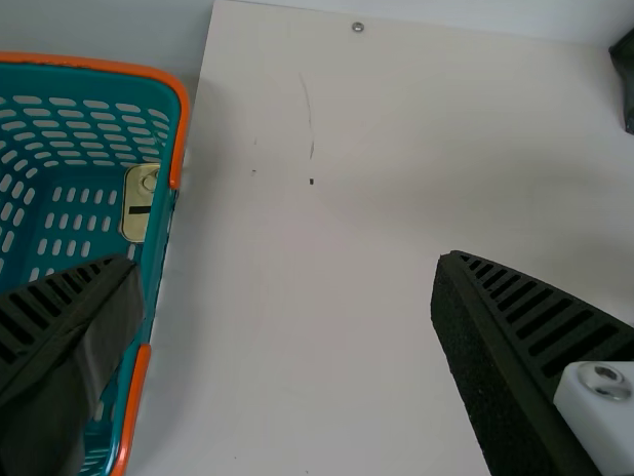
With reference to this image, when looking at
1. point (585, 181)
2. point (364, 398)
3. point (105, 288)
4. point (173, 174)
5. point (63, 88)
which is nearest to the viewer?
point (105, 288)

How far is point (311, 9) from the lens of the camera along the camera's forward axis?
0.465 metres

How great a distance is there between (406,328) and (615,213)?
26.4 centimetres

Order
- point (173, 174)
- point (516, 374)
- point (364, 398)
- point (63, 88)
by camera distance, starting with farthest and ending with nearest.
point (63, 88), point (364, 398), point (173, 174), point (516, 374)

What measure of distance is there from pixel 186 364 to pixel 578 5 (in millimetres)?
555

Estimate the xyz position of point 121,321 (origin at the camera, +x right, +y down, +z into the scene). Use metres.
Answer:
(-0.049, 0.021, 0.100)

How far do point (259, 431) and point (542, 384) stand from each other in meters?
0.305

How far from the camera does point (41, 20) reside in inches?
19.33

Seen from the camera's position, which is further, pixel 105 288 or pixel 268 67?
pixel 268 67

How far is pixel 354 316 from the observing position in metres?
0.365

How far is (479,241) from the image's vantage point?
0.398 metres

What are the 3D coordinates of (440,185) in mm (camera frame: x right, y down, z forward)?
(128, -55, 413)

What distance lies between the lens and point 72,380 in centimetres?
7.8

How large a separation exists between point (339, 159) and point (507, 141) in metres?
0.190

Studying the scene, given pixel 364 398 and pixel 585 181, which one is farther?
pixel 585 181

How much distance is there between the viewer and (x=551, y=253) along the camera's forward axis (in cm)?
40.1

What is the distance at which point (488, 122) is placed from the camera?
44.1 cm

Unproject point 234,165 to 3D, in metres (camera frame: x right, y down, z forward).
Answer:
(-0.083, -0.073, 0.399)

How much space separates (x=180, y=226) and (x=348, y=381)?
208 millimetres

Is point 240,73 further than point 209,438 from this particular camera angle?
Yes

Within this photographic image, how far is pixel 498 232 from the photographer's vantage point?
402 millimetres

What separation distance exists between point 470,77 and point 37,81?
1.503ft

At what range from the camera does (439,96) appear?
446 millimetres
